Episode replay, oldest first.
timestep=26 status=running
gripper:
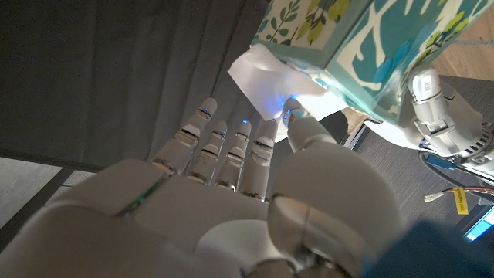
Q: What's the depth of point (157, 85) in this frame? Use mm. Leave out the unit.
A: 614
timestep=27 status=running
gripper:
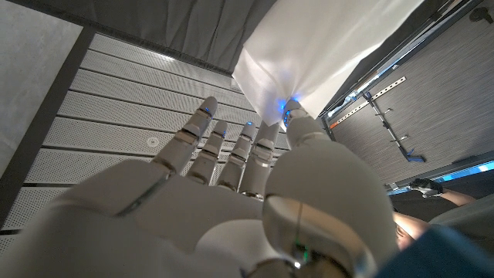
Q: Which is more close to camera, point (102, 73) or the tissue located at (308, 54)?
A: tissue located at (308, 54)
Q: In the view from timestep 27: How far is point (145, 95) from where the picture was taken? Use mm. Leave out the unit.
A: 1366
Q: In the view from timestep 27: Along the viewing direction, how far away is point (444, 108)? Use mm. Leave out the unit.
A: 1518
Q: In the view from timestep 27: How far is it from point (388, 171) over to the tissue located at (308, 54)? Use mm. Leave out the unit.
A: 2356
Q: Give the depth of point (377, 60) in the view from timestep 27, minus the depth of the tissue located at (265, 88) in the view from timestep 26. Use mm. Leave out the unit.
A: 705
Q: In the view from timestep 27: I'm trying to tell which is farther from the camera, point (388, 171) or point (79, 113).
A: point (388, 171)
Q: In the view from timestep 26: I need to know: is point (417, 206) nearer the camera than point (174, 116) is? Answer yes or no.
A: no
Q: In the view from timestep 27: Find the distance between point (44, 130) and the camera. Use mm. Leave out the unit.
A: 969
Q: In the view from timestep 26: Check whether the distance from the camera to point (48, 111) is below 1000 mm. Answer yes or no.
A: yes
